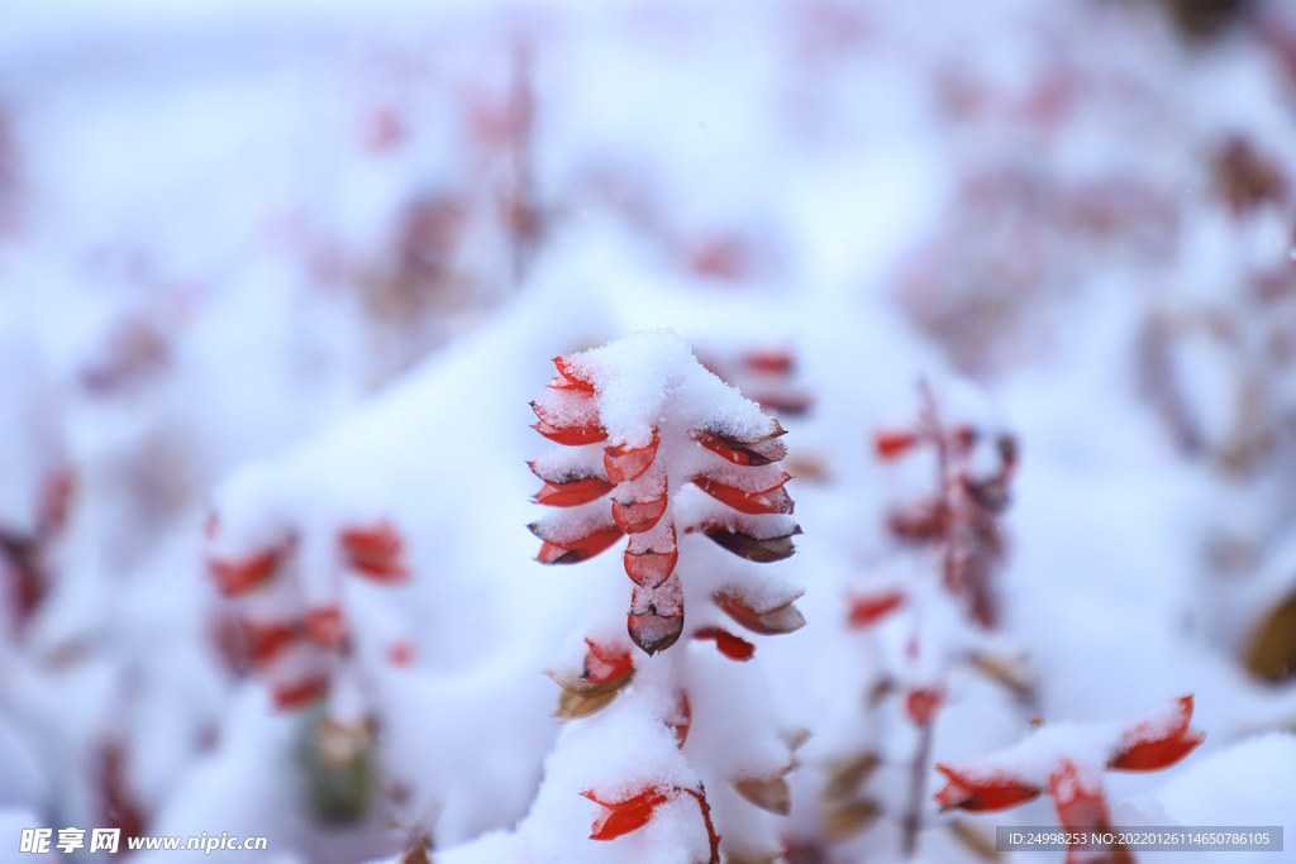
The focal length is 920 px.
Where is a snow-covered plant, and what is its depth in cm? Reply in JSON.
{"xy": [306, 633], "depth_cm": 36.1}
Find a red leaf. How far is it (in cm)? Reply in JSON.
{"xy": [982, 791], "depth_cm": 22.3}
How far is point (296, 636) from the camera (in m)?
0.36
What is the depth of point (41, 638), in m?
0.47
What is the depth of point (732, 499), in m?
0.21
